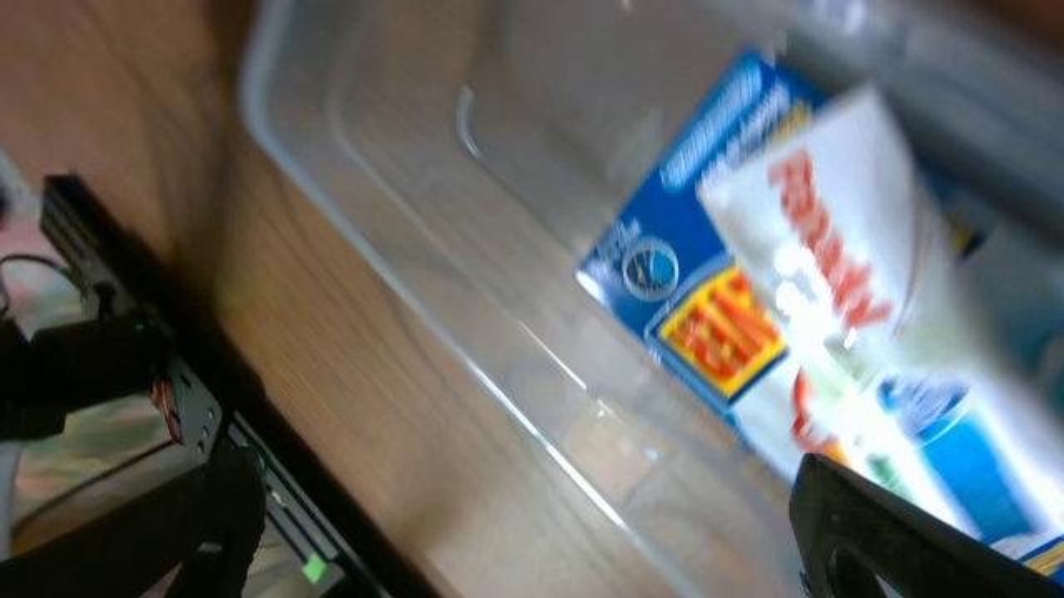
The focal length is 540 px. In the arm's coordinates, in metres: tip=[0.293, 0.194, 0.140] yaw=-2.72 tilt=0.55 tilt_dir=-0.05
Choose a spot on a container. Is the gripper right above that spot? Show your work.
Container: pixel (467, 122)
Where the gripper would land: (685, 339)
Error right in the image: about -0.117 m
Error up in the image: about 0.086 m
Image right, in the arm's axes = (cos(yaw), sin(yaw)) = (cos(-2.72), sin(-2.72)) = (-0.912, -0.409)
Image up, in the arm's axes = (-sin(yaw), cos(yaw)) = (0.409, -0.912)
Move = error right * image right + error up * image up = -0.117 * (-0.912, -0.409) + 0.086 * (0.409, -0.912) = (0.142, -0.031) m
New position = tip + move = (0.293, 0.194) + (0.142, -0.031) = (0.435, 0.163) m
Length of the move = sqrt(0.142^2 + (-0.031)^2) = 0.145 m
Lined up (within 0.02 m)? 0.145 >= 0.02, so no
